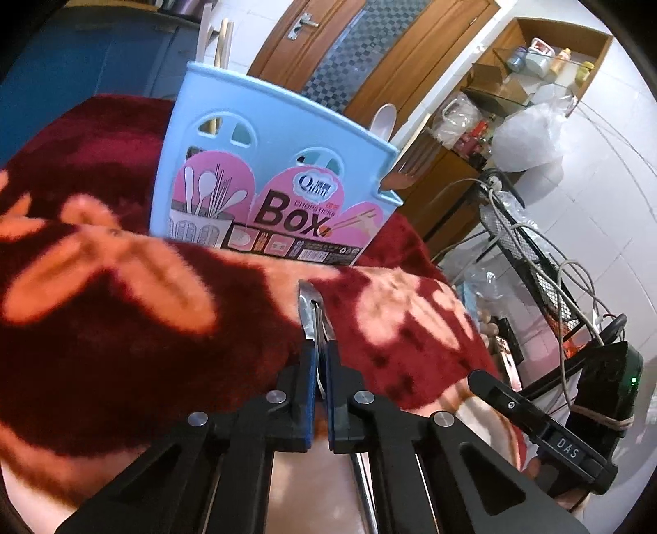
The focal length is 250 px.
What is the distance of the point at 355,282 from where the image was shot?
0.217 meters

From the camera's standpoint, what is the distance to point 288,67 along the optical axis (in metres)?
0.926

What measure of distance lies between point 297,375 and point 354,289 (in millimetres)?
125

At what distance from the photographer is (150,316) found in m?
0.105

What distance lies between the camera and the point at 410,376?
176 millimetres

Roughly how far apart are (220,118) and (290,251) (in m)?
0.111

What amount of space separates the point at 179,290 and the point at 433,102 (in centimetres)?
152.2

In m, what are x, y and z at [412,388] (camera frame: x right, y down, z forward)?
(0.066, 0.080, 0.168)

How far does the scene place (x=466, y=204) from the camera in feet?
1.612

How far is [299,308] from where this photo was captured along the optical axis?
0.164 meters

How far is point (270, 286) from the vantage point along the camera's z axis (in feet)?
0.537

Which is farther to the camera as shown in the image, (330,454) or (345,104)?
(345,104)

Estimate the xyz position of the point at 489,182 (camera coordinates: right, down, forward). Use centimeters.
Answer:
(35.1, -20.7, 42.0)

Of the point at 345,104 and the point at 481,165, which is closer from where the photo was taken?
the point at 481,165

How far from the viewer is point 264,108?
0.355 feet

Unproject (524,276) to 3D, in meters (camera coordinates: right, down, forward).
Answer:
(0.340, -0.007, 0.328)

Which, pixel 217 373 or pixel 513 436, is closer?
pixel 217 373

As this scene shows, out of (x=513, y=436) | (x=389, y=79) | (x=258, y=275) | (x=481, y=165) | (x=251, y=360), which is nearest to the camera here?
(x=251, y=360)

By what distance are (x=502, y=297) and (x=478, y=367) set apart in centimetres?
34.3

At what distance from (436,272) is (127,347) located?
0.360 m

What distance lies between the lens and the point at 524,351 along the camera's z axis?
1.480 feet

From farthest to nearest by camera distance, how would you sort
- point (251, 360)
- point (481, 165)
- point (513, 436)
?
point (481, 165) → point (513, 436) → point (251, 360)

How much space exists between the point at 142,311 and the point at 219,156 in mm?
92
